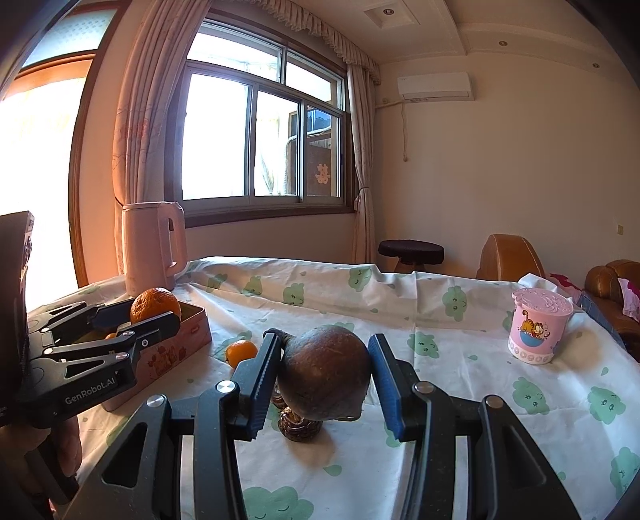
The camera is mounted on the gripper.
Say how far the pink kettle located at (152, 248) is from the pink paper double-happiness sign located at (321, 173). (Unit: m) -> Straight line: 1.957 m.
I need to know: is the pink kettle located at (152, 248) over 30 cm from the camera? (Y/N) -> Y
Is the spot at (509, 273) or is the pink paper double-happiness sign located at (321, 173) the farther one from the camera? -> The pink paper double-happiness sign located at (321, 173) is more distant.
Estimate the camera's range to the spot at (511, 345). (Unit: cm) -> Approximately 26.7 cm.
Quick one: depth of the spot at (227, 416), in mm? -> About 64 mm from the camera.
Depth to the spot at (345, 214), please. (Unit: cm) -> The spot at (345, 214) sits about 233.1 cm away.
